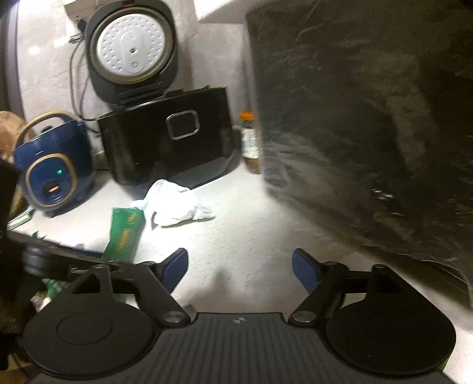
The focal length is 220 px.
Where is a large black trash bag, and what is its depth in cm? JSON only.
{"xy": [363, 88], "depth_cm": 13.9}
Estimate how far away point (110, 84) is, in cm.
45.3
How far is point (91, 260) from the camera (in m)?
0.136
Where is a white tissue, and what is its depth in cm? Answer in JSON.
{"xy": [174, 204], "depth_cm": 28.5}
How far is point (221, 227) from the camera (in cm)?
29.8
